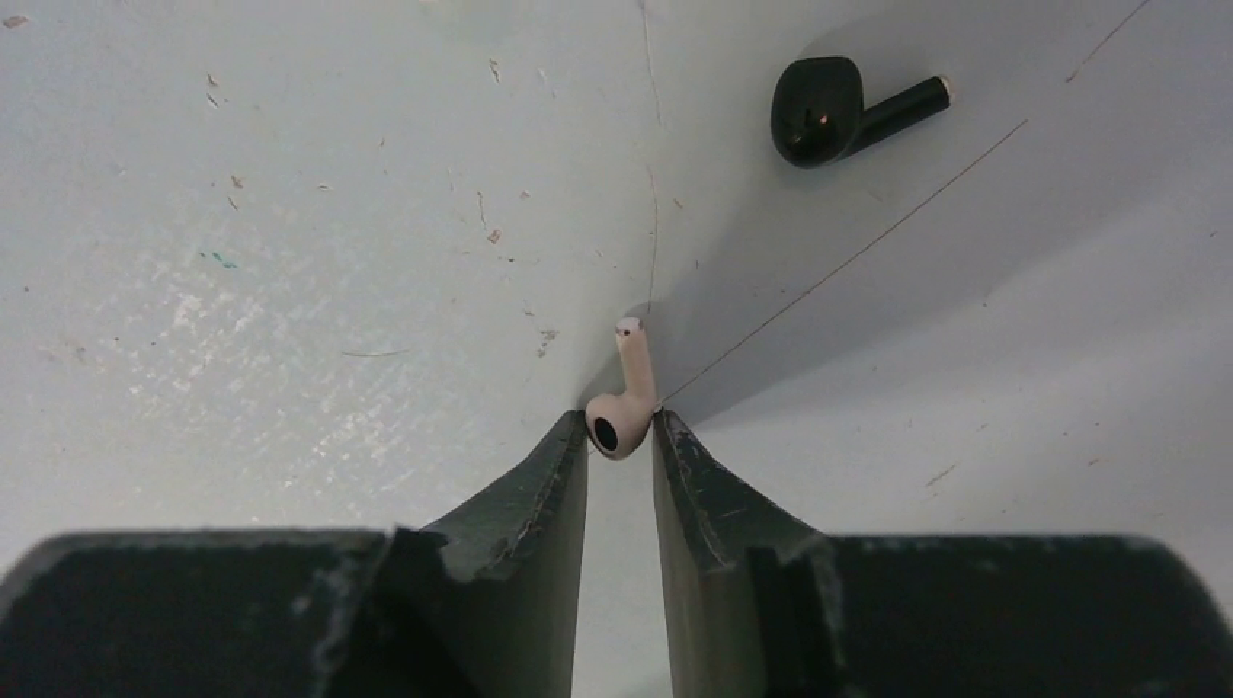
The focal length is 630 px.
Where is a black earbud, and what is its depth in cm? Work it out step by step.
Location: (823, 124)
Edges: (841, 57), (872, 143)
Size in pixels = √((872 − 841)² + (143 − 57)²) = 91 px
True size ≈ 1.6 cm
Depth = focal length × true size ÷ size in pixels = 630 × 1.6 ÷ 91 = 11.1 cm
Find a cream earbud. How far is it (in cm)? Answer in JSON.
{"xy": [618, 413], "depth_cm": 14.3}
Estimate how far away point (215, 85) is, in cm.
11.1
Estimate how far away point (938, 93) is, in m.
0.11
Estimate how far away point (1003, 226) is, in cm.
12.4
